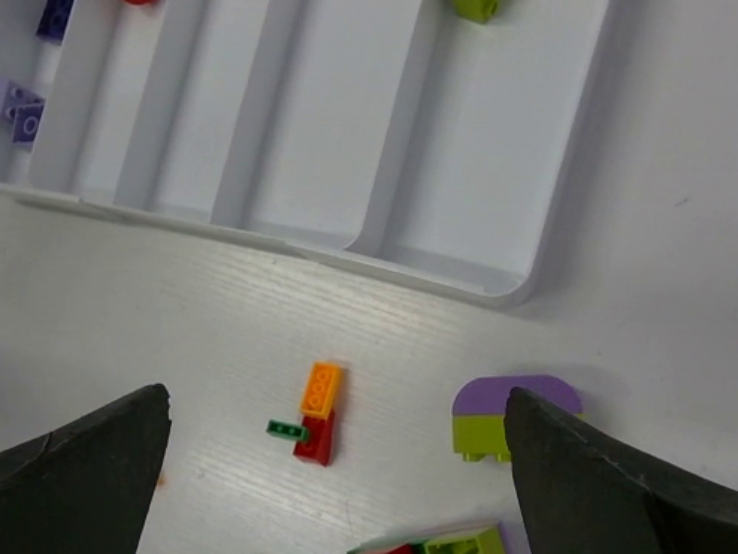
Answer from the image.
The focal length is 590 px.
If the purple-over-lime brick seen at column 480, row 403 were moved to exactly where the lilac brick seen at column 15, row 103 is, would it look bigger in the photo?
no

A sideways reach starts at the purple-over-lime brick seen at column 480, row 403 and ends at the lilac brick seen at column 15, row 103. Which image direction is that, left or right?
left

A vertical partition drawn in the image halfway between the purple-over-lime brick seen at column 480, row 403 and the lilac brick seen at column 15, row 103 splits the picture in two. Which part holds the lilac brick seen at column 15, row 103: left or right?
left

With fake shallow focus locked on the nearest part of the scene, which of the lilac brick seen at column 15, row 103 or the purple-over-lime brick seen at column 480, row 403 would look softer?
the lilac brick

